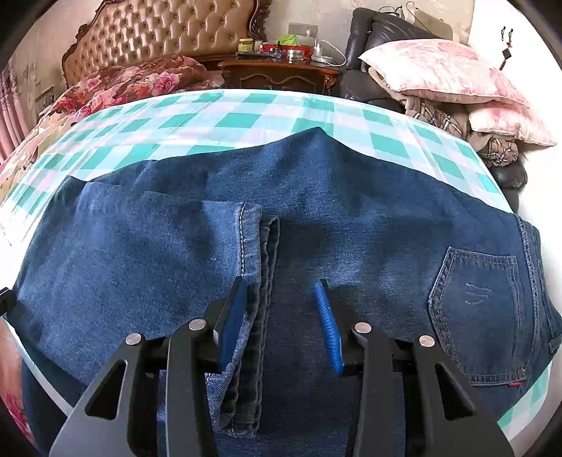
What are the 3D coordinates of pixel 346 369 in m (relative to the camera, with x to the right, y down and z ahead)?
(0.021, 0.045, 0.061)

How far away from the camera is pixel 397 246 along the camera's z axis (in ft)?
0.448

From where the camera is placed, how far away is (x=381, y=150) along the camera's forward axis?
0.256 meters

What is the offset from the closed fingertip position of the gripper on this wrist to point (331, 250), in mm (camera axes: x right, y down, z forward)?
(28, -26, 5)

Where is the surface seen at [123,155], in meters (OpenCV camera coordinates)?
(-0.232, -0.112, 0.237)

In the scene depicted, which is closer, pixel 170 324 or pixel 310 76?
pixel 170 324

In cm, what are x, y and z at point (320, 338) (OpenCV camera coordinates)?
(2.0, 5.6, 10.7)

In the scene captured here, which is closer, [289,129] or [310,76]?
[289,129]

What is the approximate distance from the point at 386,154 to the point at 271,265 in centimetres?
22.2

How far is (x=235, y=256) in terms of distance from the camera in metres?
0.128

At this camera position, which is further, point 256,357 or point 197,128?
point 197,128

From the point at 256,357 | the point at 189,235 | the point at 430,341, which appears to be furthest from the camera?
the point at 189,235

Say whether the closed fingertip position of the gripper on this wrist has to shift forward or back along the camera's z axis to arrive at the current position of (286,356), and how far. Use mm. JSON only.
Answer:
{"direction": "back", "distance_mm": 28}

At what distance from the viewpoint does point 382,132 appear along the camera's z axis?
295 mm

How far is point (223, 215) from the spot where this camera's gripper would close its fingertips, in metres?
0.065

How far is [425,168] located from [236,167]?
241mm

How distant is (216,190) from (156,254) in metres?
0.070

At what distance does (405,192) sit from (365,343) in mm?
153

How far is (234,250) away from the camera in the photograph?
0.130 m

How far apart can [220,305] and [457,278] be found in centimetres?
16.5

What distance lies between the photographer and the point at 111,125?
0.329m

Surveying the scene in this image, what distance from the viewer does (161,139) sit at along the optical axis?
25.7 cm

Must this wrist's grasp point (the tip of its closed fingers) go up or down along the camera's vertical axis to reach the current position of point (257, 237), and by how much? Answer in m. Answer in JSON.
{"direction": "up", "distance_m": 0.034}

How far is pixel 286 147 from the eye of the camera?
0.188 metres

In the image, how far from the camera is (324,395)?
8.8 centimetres

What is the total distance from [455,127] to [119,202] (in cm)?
82.0

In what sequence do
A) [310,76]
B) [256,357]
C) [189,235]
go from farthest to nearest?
[310,76] → [189,235] → [256,357]
